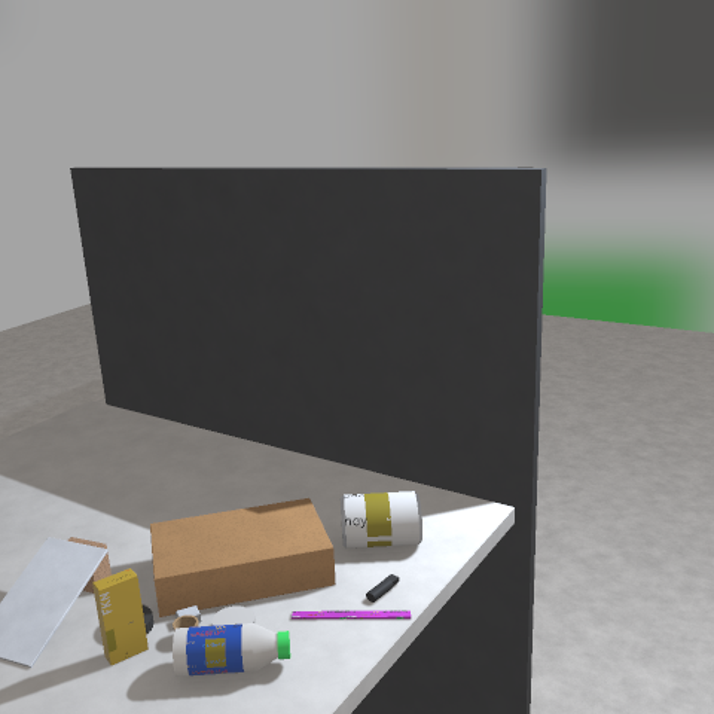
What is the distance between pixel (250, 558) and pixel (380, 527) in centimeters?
18.9
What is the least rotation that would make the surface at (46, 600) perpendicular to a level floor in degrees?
69
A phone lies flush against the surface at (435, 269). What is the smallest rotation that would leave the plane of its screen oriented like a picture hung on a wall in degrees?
0
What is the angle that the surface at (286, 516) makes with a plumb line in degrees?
90
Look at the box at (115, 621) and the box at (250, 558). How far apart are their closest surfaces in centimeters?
4.7
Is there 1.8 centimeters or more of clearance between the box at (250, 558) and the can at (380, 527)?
yes
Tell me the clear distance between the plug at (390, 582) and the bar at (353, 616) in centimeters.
1.9
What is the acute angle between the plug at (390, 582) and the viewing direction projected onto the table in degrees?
40
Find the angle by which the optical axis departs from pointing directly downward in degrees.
71
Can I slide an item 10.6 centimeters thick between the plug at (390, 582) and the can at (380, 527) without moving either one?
no
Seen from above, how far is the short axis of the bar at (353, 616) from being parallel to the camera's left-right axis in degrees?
88
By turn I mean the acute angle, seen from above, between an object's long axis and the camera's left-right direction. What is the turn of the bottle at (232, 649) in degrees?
5
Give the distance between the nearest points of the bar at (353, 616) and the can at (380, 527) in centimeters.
12.6
